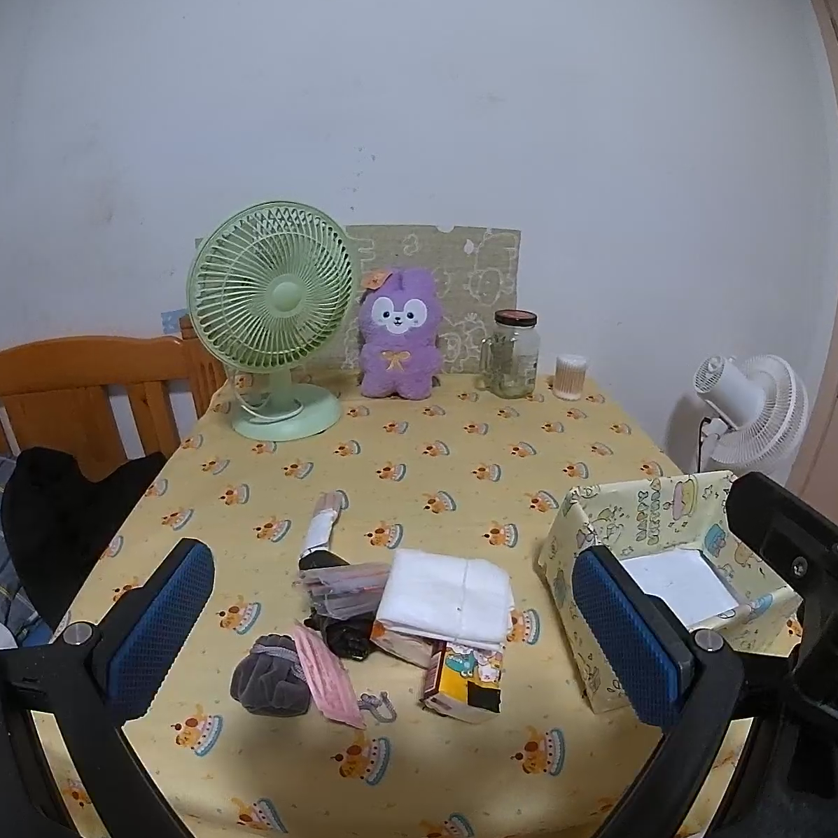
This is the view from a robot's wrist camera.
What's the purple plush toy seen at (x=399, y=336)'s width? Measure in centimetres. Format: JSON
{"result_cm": 12.8}

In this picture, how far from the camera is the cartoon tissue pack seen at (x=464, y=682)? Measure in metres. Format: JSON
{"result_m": 0.235}

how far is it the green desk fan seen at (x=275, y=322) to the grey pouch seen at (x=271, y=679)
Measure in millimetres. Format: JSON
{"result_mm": 381}

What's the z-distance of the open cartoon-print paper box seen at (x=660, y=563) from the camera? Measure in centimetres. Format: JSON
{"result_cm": 34.0}

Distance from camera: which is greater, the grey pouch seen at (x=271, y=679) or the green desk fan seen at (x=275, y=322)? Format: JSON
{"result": "green desk fan"}

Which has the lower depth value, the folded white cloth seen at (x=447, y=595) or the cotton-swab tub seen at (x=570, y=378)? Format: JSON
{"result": "folded white cloth"}

